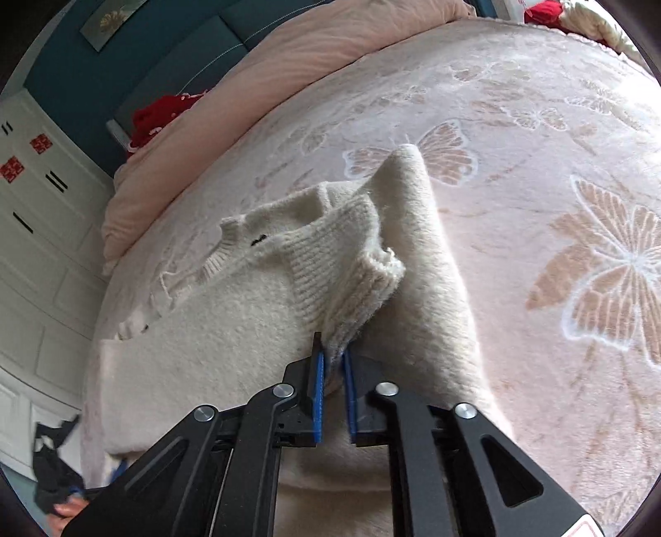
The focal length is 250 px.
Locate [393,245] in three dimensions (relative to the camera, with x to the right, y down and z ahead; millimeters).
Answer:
(31, -16, 127)

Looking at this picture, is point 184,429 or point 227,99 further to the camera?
point 227,99

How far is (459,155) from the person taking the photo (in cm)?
17.1

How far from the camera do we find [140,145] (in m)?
0.775

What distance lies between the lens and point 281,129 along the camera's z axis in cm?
41.3

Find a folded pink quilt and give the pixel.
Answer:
[289,54]

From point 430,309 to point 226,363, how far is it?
0.436 ft

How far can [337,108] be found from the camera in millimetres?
350

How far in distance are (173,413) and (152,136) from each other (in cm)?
114.4

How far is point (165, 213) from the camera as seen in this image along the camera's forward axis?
1.879 feet

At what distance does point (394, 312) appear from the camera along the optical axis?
11.1 cm

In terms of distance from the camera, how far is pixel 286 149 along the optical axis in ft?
1.109

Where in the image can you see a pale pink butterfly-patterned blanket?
(537,124)

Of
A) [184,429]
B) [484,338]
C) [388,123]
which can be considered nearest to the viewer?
[184,429]

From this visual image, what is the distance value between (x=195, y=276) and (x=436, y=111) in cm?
33.0

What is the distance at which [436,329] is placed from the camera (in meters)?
0.097

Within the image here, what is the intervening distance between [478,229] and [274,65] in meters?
0.732

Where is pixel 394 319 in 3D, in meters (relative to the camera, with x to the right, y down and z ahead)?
(0.027, 0.018, 0.110)

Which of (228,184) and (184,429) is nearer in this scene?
(184,429)
